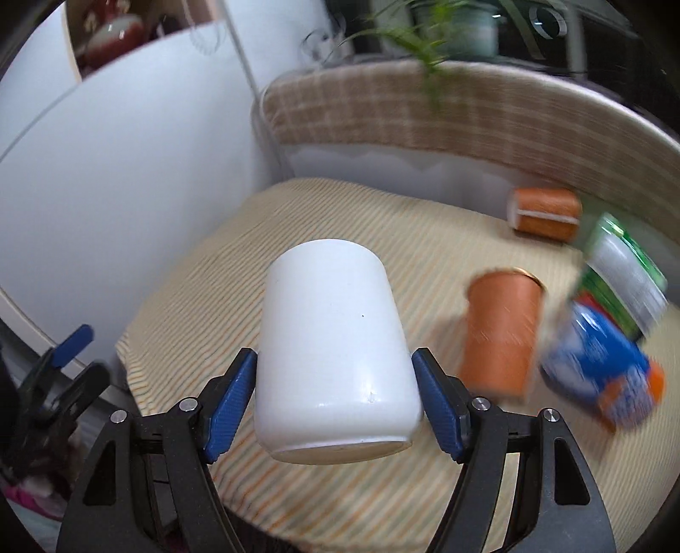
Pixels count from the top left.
I want to know how far the spot at (358, 483) is from the camera. Give it in meters. Number only. Answer: 0.149
Distance of the striped cloth seen at (383, 238) relative to the spot at (358, 483), in meters? Number only. Answer: 0.259
What's nearer the camera in this picture, the white cup seen at (336, 353) or the striped cloth seen at (383, 238)? Answer: white cup
What distance separates the spot at (268, 369) from the camera, in meters? Number only. Answer: 0.096
What's the depth to the spot at (217, 295), in meters? Number only. Answer: 0.311
Of the spot at (262, 222) and the spot at (437, 462), which is a longer way from the camera? Answer: spot at (262, 222)
